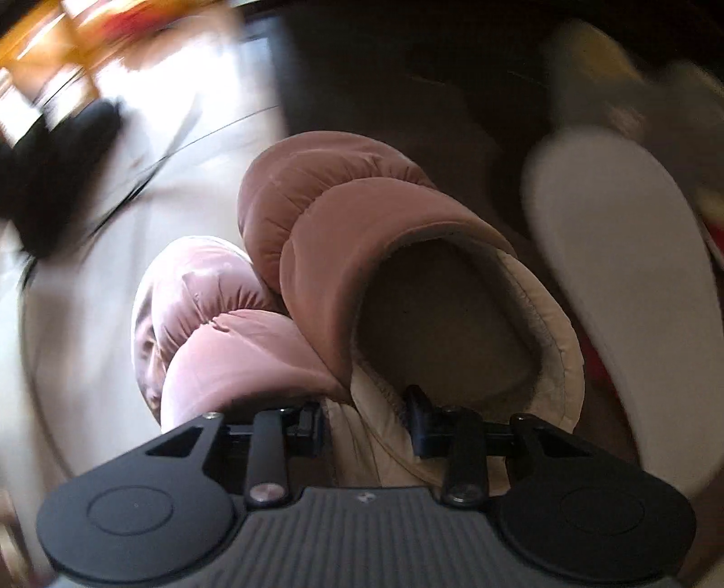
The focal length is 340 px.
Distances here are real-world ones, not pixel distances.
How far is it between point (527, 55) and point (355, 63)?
7.68 inches

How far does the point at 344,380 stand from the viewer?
0.108m

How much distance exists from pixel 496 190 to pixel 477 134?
0.058 metres

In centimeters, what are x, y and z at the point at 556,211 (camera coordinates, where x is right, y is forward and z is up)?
(10.4, 15.7, 5.6)

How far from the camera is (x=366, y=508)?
5.3 centimetres

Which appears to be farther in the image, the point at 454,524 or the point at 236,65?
the point at 236,65

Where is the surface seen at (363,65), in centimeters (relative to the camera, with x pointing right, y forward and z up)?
(-0.3, 27.1, 24.9)

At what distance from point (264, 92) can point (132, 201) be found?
0.566ft

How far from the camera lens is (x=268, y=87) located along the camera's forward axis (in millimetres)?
278

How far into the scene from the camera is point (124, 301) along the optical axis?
0.236 metres

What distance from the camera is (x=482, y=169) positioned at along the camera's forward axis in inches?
8.77

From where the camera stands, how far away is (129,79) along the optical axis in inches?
13.96

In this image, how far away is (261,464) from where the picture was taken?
6.4 centimetres

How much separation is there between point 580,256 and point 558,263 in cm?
1.4

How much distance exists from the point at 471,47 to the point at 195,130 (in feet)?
1.007

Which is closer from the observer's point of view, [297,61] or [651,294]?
[651,294]

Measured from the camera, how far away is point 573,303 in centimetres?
15.9

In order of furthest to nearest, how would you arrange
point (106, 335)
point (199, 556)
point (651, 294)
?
1. point (106, 335)
2. point (651, 294)
3. point (199, 556)

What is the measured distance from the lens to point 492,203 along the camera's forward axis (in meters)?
0.214

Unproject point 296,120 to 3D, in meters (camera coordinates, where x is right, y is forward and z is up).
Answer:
(-0.062, 0.257, 0.170)

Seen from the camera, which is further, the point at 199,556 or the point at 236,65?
the point at 236,65

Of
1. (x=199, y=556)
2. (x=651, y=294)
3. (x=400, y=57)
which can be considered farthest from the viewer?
(x=400, y=57)

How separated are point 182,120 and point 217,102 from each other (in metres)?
0.045
